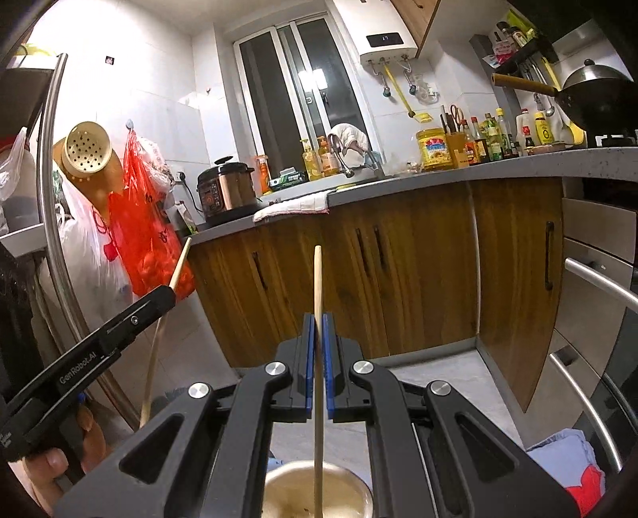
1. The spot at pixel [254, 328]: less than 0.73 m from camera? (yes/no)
No.
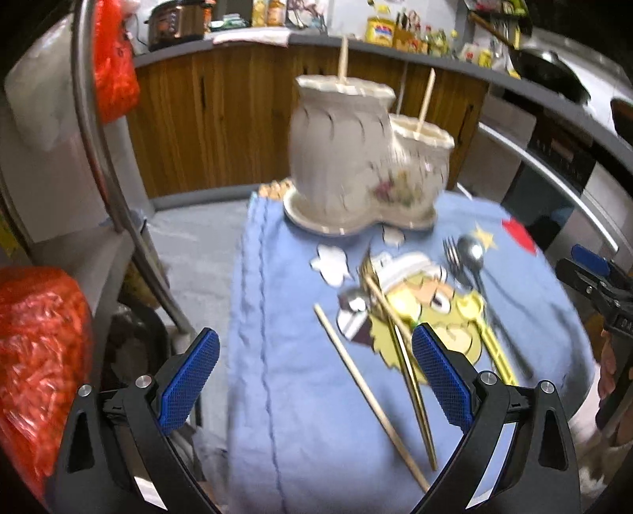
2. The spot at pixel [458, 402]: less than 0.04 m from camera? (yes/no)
No.
